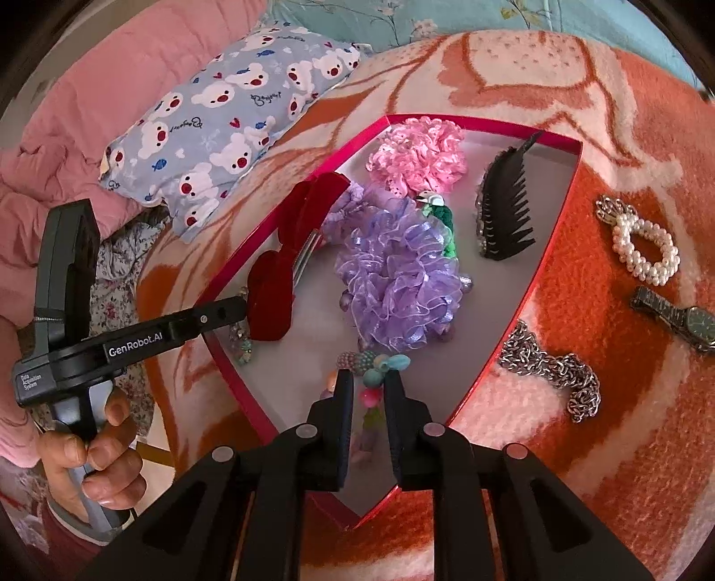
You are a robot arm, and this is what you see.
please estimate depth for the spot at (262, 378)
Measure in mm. I'd say 176 mm.
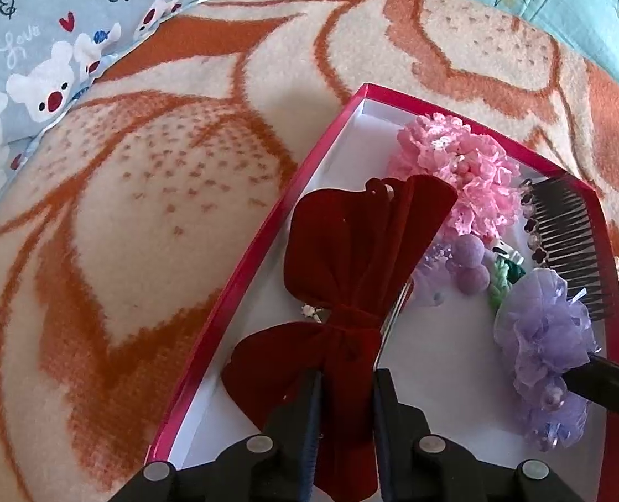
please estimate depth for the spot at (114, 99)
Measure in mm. I'd say 257 mm.
